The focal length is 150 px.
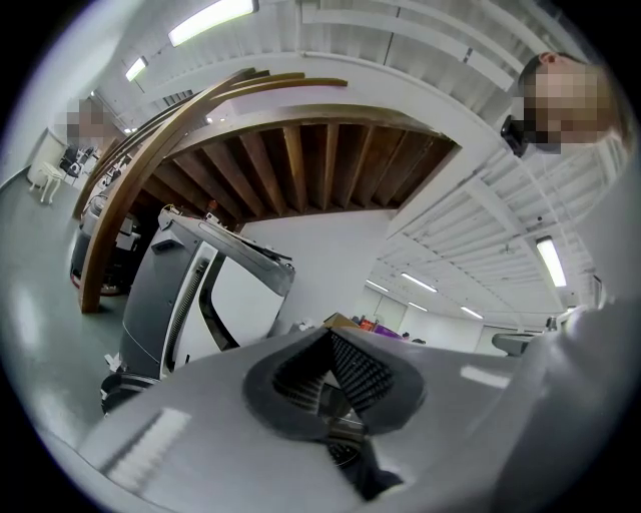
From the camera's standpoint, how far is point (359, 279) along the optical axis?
1789 mm

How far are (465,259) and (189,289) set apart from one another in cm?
345.9

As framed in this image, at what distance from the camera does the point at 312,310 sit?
1663 millimetres

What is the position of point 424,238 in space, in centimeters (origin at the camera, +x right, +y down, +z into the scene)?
(172.4, -25.9, 233.5)

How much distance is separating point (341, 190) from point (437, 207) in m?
1.076

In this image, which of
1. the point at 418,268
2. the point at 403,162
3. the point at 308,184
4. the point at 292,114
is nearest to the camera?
the point at 292,114

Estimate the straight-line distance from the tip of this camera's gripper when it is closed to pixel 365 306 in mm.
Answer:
6062

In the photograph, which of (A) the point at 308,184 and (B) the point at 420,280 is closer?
(A) the point at 308,184

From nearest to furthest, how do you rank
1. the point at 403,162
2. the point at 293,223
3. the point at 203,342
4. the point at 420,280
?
the point at 203,342 < the point at 403,162 < the point at 293,223 < the point at 420,280

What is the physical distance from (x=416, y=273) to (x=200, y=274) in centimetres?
440.0

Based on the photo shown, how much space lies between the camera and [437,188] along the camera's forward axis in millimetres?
1181

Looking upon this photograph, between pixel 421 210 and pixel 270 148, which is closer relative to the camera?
pixel 270 148

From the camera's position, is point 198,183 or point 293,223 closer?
point 198,183

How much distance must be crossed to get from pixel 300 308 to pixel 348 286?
60.7 cm

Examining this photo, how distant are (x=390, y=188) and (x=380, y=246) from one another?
0.727 meters

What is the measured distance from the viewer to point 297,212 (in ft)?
5.988

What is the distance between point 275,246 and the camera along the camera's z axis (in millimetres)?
1780

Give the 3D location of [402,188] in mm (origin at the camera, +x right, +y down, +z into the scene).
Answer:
(935, -786, 1624)

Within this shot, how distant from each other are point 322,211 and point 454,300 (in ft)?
17.050

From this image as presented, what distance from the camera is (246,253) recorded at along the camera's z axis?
54.4 cm

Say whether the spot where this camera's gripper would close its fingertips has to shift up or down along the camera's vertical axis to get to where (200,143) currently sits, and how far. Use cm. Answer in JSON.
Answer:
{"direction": "up", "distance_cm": 74.0}

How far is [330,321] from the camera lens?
1.256m

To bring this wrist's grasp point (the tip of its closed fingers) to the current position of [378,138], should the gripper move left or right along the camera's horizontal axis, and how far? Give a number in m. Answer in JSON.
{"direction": "right", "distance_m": 0.401}

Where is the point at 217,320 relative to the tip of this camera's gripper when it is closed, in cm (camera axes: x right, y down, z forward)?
(-39.0, 18.4, 33.9)

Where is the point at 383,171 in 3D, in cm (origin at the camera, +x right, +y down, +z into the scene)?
(53.4, -75.2, 123.1)

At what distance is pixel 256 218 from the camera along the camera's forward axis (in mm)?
1804

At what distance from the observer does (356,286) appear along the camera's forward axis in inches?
69.73
